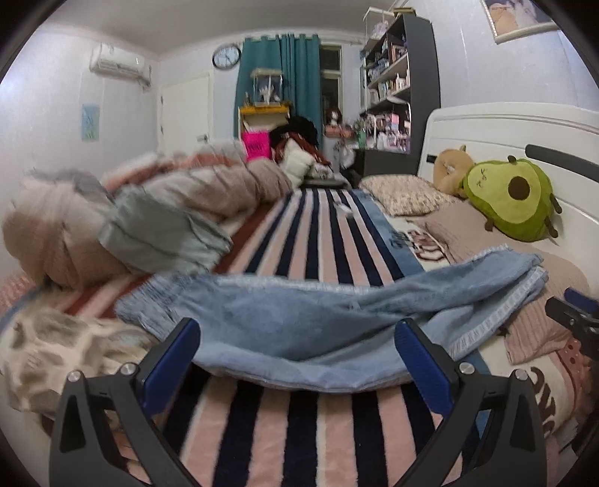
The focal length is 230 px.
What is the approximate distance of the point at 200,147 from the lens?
779 millimetres

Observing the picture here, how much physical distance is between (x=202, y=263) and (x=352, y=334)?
0.381 meters

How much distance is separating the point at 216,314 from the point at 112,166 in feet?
9.429

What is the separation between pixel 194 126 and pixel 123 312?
333.2 cm

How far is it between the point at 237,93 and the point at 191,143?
98.0cm

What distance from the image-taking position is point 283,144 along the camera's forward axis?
1975mm

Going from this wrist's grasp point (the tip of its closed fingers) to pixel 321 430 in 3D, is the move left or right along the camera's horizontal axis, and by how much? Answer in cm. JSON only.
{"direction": "right", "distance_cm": 2.6}

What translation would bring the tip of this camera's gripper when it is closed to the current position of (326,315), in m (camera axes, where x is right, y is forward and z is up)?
(0.036, 0.147, -0.044)

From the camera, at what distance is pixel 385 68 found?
4.837ft

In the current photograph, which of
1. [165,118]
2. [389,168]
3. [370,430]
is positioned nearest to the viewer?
[370,430]

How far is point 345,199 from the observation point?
115.0cm

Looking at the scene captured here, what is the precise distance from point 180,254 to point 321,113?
2.776 m

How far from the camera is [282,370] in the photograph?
0.211m

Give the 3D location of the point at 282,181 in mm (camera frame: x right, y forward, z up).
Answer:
(-72, 1087, 347)

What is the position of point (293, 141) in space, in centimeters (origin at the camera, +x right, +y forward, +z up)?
(-3.9, 192.4, 100.7)

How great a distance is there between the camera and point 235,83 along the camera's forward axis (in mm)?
2419

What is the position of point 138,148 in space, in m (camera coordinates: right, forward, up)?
(-2.191, 2.362, 1.419)

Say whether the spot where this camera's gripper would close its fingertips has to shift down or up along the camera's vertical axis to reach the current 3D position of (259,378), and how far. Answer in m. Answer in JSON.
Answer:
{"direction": "down", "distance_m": 0.090}

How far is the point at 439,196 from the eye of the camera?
0.887 metres

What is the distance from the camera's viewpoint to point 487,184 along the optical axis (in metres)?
0.549

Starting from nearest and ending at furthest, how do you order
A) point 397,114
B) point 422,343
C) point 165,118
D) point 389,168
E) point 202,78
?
point 422,343 < point 389,168 < point 397,114 < point 202,78 < point 165,118

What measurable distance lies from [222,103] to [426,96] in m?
2.572

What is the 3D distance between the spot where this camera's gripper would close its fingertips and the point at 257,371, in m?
0.118

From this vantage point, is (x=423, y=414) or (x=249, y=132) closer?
(x=423, y=414)

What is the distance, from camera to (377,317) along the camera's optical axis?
29.6cm

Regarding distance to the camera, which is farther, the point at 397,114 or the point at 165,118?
the point at 165,118
